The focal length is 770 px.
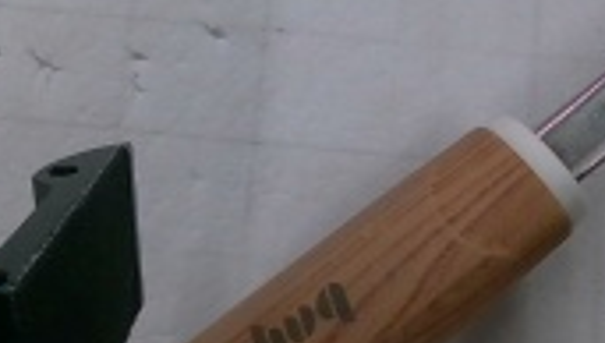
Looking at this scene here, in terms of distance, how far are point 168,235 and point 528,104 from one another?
0.067 m

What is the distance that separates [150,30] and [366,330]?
0.214ft

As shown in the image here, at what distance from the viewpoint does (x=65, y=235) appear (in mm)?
76

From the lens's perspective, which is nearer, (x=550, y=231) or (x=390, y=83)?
(x=550, y=231)

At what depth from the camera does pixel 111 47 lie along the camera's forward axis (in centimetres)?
13.5

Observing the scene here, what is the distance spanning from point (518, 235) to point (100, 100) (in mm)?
74

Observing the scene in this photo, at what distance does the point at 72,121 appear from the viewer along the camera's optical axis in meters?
0.134

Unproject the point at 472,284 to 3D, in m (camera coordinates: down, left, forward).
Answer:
(0.016, -0.024, 0.109)

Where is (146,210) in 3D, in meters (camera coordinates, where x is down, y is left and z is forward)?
(0.007, 0.027, 0.132)

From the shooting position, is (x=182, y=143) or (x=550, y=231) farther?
(x=182, y=143)

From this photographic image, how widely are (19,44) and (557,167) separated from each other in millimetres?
93

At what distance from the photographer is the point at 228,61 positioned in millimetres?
135

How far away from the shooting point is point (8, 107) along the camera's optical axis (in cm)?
13.4

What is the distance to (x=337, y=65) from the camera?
0.135m

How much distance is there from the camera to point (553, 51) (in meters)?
0.135

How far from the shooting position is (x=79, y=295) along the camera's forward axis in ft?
0.259

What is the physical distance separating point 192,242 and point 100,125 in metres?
0.026

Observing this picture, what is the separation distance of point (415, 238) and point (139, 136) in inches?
2.08

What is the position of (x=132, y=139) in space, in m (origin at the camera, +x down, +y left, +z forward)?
(-0.006, 0.030, 0.133)

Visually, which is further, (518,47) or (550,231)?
(518,47)

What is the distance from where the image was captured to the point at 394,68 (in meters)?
0.135
